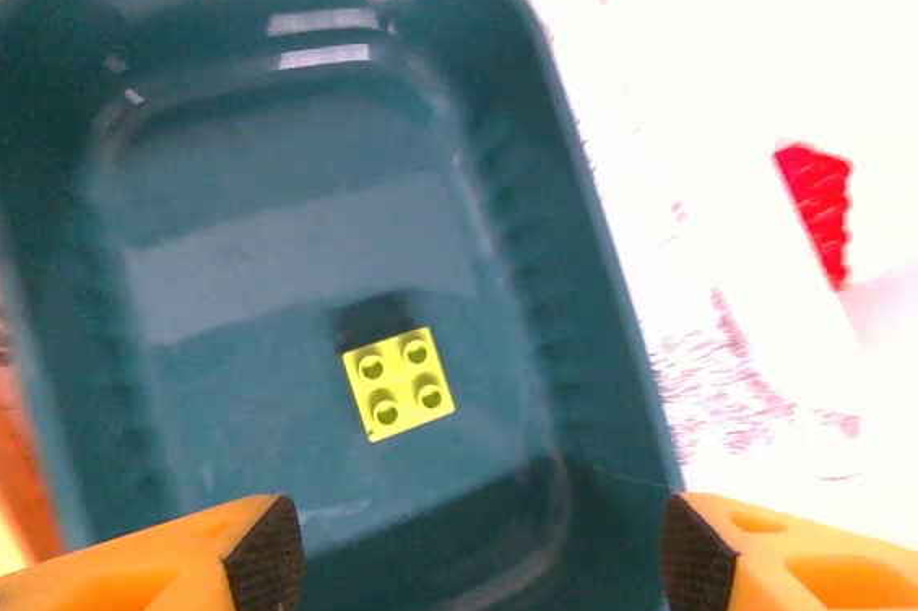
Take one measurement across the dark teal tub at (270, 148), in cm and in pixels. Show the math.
Real span ≈ 16.3 cm
Edge pixels: (29, 393), (610, 245)
Span in pixels = √((610 − 29)² + (393 − 245)²) = 600 px
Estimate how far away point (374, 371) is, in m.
0.22
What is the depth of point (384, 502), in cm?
23.2
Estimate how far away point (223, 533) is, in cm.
7.7
